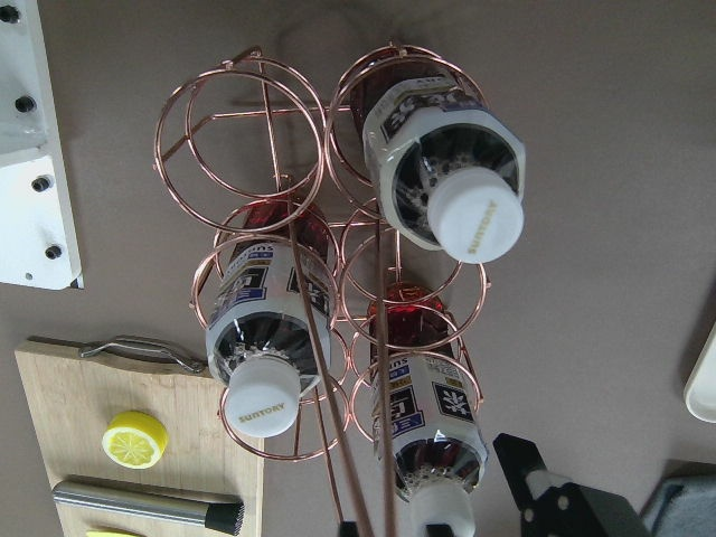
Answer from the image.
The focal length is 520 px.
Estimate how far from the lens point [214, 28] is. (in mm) 347 mm
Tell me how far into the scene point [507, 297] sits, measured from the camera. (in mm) 432 mm
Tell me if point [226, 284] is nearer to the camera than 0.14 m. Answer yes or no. No
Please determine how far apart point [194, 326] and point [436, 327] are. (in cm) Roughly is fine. 22 cm
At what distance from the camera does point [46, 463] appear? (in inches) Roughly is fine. 22 in
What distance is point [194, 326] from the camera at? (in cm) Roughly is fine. 47 cm
